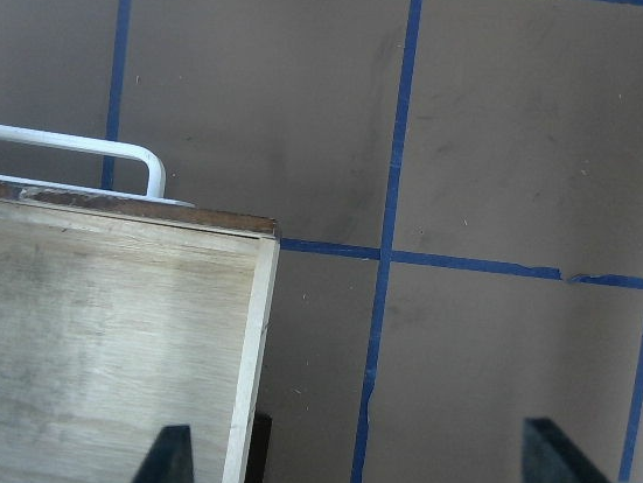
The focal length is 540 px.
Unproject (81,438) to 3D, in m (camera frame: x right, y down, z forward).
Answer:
(-0.155, 0.127, 0.347)

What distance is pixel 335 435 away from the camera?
18.92 inches

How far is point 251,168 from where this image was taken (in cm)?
46.0

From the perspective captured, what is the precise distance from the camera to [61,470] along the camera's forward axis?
345 millimetres

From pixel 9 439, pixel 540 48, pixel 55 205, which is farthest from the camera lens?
pixel 540 48

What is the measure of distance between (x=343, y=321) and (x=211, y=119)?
0.21 meters

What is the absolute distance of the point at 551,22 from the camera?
0.46 meters

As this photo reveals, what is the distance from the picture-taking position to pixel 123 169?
0.46 m

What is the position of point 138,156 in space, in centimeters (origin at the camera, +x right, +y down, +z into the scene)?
(-11.0, -5.1, 32.4)

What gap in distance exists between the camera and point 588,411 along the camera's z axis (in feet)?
1.59

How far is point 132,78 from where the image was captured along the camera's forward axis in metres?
0.45

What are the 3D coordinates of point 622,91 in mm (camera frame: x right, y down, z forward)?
(256, -127, 462)

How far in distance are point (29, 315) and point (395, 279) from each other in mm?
281

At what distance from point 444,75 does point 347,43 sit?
0.09 m

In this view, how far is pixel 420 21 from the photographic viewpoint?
0.45 metres

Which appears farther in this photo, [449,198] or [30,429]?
[449,198]

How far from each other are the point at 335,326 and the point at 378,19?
10.36 inches

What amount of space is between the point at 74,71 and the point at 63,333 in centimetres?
23.0

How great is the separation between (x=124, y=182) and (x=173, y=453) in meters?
0.37

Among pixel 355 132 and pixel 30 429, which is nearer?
pixel 30 429

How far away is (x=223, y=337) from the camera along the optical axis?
1.162 ft

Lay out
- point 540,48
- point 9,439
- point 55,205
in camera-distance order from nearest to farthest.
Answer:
point 55,205 < point 9,439 < point 540,48
